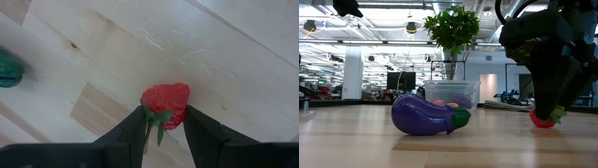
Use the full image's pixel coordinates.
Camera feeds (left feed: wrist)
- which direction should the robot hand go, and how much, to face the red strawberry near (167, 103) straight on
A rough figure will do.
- right: 0 centimetres; up: 1 centimetre
